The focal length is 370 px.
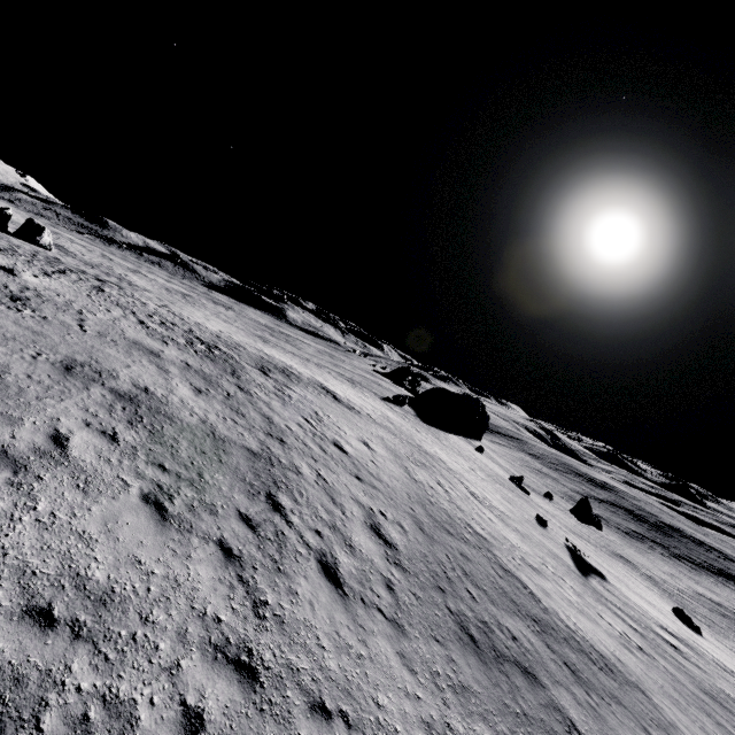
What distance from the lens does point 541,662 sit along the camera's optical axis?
1019 centimetres

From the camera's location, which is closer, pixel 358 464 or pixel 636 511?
pixel 358 464

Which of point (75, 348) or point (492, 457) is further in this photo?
point (492, 457)

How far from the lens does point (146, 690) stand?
4.62 m

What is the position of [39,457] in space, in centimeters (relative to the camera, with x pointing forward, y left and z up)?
(679, 606, -167)

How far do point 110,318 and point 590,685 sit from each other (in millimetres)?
22680

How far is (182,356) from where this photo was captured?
17.1 metres

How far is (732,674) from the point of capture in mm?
22281

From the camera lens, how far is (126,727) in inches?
166

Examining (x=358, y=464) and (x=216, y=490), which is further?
(x=358, y=464)

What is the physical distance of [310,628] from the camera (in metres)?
6.91

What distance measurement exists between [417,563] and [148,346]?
1397 cm

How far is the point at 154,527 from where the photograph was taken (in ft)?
22.7

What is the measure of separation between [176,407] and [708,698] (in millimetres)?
23731

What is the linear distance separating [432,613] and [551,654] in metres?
4.48

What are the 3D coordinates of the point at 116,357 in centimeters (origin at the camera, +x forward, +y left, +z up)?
(1295, 884, 34)

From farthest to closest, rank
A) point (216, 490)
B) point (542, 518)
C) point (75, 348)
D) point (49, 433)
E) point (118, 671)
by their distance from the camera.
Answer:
point (542, 518) → point (75, 348) → point (216, 490) → point (49, 433) → point (118, 671)

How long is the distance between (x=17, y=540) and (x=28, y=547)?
18 cm

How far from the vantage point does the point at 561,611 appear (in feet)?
45.6

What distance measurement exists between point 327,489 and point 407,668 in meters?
5.40

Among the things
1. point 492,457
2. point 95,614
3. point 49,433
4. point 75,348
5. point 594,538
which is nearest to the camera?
point 95,614

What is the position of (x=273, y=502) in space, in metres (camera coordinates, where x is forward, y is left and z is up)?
(9.72, 2.48, -3.57)

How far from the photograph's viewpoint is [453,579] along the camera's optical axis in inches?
453
